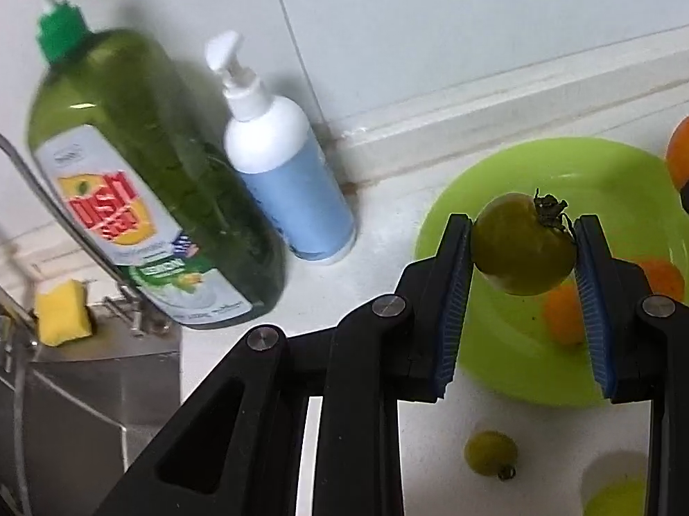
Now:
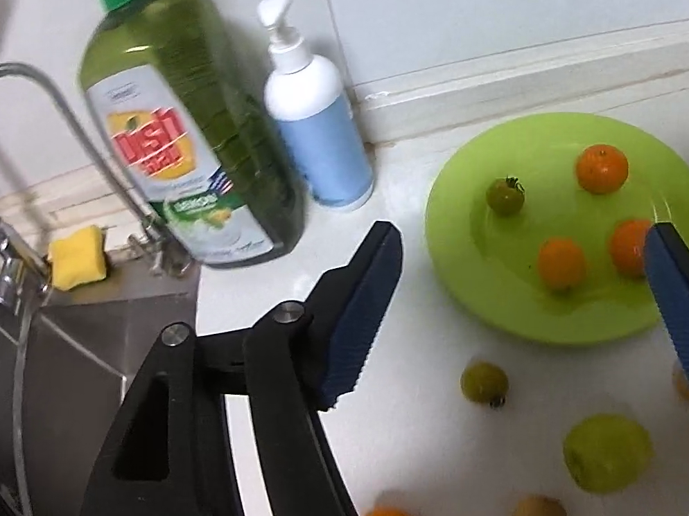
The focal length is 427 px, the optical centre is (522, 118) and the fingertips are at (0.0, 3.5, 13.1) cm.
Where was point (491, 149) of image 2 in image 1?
[481, 184]
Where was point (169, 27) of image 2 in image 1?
[113, 77]
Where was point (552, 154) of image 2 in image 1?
[548, 185]
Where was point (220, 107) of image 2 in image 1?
[174, 162]
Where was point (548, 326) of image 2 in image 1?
[559, 387]
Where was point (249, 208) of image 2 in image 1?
[220, 271]
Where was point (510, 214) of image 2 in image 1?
[507, 258]
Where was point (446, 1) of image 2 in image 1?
[423, 23]
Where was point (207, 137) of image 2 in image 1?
[161, 199]
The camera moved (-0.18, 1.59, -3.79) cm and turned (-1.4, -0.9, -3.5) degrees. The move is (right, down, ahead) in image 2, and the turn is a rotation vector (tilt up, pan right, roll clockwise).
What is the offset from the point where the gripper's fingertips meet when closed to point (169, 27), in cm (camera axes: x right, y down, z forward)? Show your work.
Same point in image 1: (113, 77)
Lens distortion: too large to triangulate
Depth by eye ~ 17.7 cm
Right of the camera ~ -20.1 cm
Down from the camera ~ -5.2 cm
From the fingertips = (right, down, depth) - fingertips = (-20.1, -5.2, 17.7) - (0.0, 3.5, 13.1) = (-20.1, -8.7, 4.6) cm
Between the fingers? no
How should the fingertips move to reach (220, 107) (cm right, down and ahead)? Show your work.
Same point in image 1: (174, 162)
Lens distortion: too large to triangulate
Depth by eye ~ 21.7 cm
Right of the camera ~ -18.8 cm
Down from the camera ~ -0.7 cm
From the fingertips = (right, down, depth) - fingertips = (-18.8, -0.7, 21.7) - (0.0, 3.5, 13.1) = (-18.8, -4.2, 8.6) cm
Between the fingers? no
